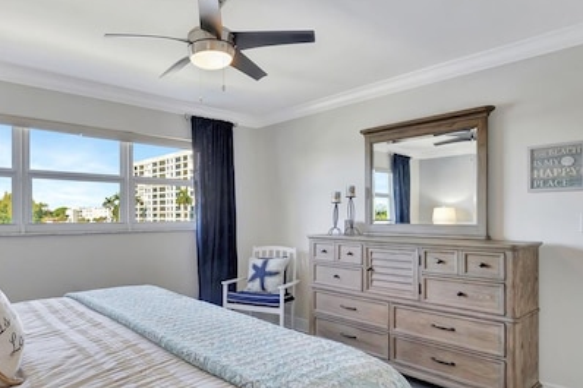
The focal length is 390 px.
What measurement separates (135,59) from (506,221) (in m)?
3.04

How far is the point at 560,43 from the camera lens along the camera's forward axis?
3008 mm

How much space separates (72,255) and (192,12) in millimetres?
2252

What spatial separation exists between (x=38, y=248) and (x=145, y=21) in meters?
2.03

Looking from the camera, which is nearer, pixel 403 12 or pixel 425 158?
pixel 403 12

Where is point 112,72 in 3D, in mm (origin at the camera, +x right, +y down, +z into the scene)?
(-1509, -1003, 3178)

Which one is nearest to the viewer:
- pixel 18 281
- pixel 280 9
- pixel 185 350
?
pixel 185 350

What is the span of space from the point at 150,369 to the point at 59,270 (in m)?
2.38

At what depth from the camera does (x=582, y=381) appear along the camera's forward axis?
9.13 ft

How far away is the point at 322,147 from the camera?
433cm

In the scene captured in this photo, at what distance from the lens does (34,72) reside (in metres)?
3.04

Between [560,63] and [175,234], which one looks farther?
[175,234]

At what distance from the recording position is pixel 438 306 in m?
2.89

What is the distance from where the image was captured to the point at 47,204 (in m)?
3.16

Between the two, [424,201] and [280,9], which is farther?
[424,201]

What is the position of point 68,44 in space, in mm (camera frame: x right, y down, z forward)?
(-1580, -1044, 2655)

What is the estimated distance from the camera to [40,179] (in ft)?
10.3

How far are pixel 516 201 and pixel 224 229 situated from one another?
2.64 m

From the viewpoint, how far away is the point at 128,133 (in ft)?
12.0

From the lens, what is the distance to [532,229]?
3.07 metres

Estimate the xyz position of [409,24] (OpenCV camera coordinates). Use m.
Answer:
(0.71, -1.05, 2.72)

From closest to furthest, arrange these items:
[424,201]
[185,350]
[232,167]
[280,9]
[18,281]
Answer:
[185,350] → [280,9] → [18,281] → [424,201] → [232,167]

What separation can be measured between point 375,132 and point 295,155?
1.06m
